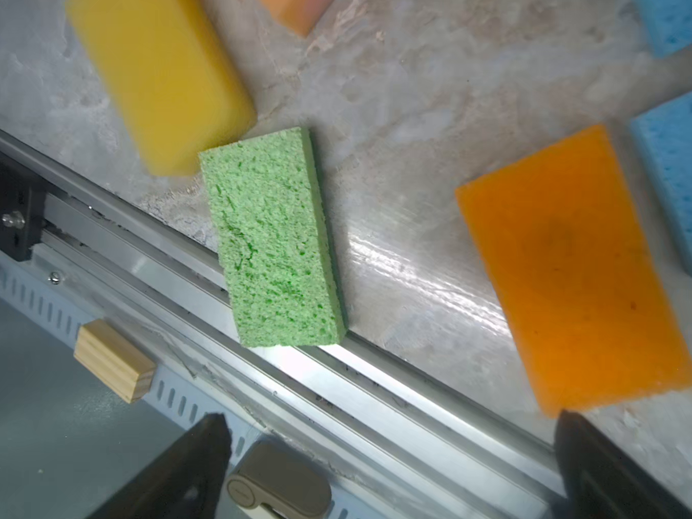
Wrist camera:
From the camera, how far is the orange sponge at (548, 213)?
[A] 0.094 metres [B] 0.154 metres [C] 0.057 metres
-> B
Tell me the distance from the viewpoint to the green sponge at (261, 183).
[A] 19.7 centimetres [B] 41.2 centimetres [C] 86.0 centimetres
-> A
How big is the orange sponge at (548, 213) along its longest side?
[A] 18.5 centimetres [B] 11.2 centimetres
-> B
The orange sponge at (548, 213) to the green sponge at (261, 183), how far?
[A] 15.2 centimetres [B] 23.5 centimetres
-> A
